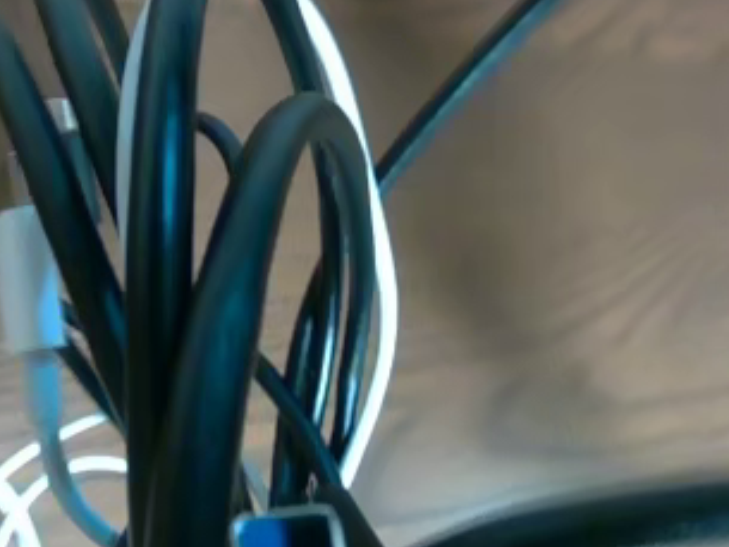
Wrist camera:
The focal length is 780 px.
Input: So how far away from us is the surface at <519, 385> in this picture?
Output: roughly 41.9 cm
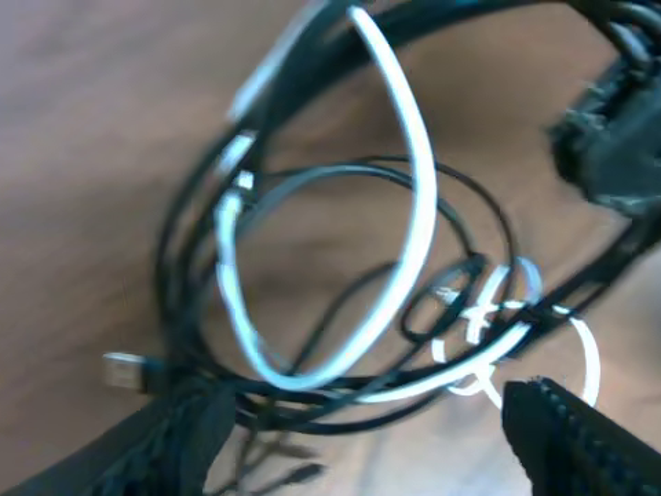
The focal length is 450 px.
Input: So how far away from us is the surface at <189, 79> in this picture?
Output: roughly 42.0 cm
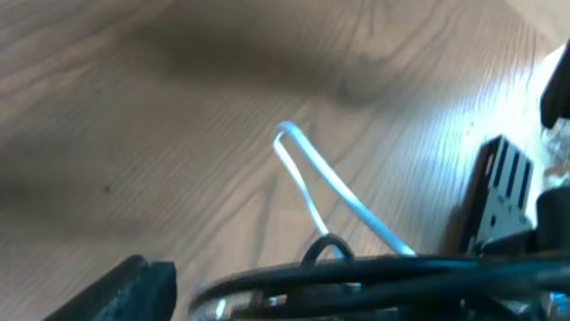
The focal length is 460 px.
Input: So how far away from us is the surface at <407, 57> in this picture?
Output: roughly 59.6 cm
